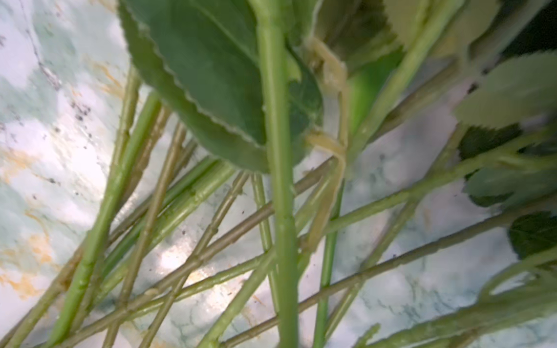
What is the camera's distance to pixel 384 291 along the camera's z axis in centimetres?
16.7

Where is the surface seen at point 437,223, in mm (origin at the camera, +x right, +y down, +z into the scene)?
(78, 23, 161)

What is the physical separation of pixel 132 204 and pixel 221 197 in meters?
0.04

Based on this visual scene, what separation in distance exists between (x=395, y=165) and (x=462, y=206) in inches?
1.57

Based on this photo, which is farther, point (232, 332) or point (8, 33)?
point (232, 332)

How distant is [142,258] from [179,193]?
0.03 metres

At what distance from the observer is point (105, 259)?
152 millimetres

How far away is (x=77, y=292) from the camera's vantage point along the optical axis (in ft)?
0.45

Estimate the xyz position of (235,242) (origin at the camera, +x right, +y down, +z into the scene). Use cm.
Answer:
(-2.0, 3.1, 15.8)

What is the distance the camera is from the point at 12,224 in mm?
152

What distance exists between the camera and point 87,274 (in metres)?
0.14

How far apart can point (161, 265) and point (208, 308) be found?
31mm

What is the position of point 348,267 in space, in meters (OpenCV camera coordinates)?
(0.035, 0.044, 0.163)

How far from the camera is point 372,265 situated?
0.16 m

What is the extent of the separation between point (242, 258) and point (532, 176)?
127 millimetres

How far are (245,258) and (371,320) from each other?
0.07 meters

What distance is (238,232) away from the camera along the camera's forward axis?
0.500 ft

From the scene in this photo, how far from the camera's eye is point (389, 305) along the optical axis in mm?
169

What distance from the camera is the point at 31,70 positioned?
0.457ft

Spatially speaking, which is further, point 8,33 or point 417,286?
point 417,286

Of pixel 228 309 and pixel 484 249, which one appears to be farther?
pixel 484 249
